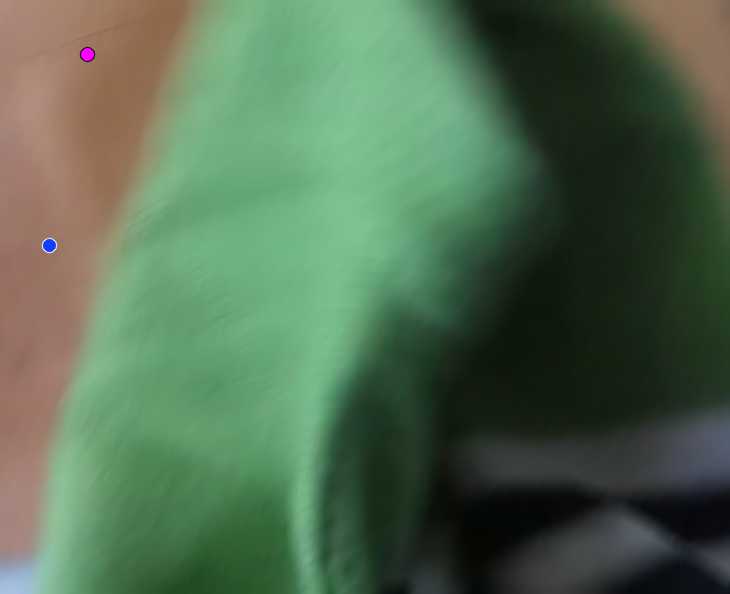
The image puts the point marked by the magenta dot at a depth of 43.8 cm.
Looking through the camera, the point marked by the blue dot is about 46.0 cm away.
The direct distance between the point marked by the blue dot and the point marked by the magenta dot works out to 12.2 cm.
